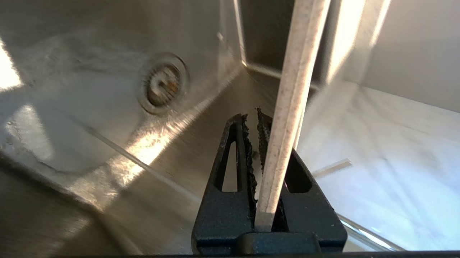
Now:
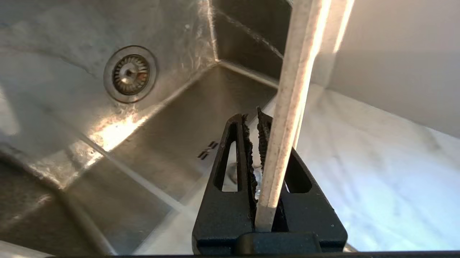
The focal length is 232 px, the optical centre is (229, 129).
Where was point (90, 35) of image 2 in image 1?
[124, 46]
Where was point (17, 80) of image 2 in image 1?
[55, 99]
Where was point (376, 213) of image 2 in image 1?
[440, 219]
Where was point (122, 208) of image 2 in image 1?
[165, 228]
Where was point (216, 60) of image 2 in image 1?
[244, 64]
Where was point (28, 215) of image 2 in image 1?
[69, 240]
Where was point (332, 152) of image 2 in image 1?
[378, 153]
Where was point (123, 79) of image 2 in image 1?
[155, 91]
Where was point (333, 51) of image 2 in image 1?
[369, 44]
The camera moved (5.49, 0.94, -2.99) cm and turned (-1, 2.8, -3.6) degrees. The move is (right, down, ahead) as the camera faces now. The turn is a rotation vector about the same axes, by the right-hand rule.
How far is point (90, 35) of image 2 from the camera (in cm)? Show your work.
In image 1: (124, 46)
Lens distortion: small
With the camera's turn undone = (124, 46) rotated by (1, -2.8, 3.6) degrees = (115, 32)
Disparity in x = 115 - 90 = 25 px
Pixels from centre = 115 - 229 = -114 px
Depth = (focal length * move right - pixels from centre * move ahead) / disparity = (232 * 5.49 - (-114) * (-2.99)) / 25 = (1273.68 - 340.86) / 25 = 932.82 / 25 = 37.3 cm
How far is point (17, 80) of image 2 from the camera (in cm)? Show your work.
In image 1: (55, 99)
Lens distortion: small
With the camera's turn undone = (55, 99) rotated by (1, -2.8, 3.6) degrees = (39, 82)
Disparity in x = 39 - 17 = 22 px
Pixels from centre = 39 - 229 = -190 px
Depth = (focal length * move right - pixels from centre * move ahead) / disparity = (232 * 5.49 - (-190) * (-2.99)) / 22 = (1273.68 - 568.1) / 22 = 705.58 / 22 = 32.1 cm
